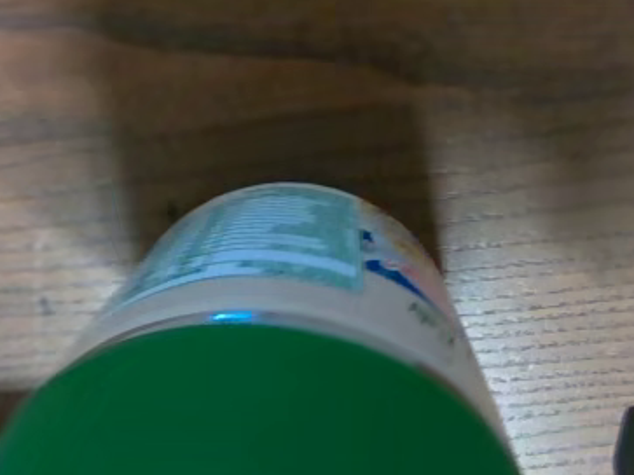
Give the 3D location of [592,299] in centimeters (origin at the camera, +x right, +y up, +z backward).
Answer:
(6.1, -1.4, -12.3)

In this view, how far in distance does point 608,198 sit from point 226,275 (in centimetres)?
8.5

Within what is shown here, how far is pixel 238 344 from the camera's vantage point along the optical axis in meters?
0.06

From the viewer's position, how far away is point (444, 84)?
0.11 metres

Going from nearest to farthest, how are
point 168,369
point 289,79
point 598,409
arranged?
point 168,369 < point 289,79 < point 598,409

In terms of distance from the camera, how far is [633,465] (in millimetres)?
86

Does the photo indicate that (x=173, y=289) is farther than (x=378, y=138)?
No

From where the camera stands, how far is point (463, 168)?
0.12m

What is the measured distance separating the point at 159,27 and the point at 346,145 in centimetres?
4.2

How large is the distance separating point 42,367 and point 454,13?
0.12 metres

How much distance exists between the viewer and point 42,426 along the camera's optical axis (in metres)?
0.06

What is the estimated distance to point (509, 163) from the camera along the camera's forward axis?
114 mm

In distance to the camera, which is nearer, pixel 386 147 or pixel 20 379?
pixel 386 147

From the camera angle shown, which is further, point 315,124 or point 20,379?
point 20,379

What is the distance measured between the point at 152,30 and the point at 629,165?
0.318ft

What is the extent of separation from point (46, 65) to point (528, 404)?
128 millimetres

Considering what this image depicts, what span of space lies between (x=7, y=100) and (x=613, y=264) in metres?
0.13

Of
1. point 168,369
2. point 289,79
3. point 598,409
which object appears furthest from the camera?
point 598,409

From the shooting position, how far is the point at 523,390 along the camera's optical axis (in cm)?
13.2

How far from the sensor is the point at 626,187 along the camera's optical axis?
0.12 meters

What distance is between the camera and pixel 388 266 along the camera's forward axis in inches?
3.27

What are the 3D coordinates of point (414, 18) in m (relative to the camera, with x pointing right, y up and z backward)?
(0.018, 0.040, -0.106)

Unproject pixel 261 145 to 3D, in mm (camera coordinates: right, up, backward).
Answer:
(-11, 18, -115)
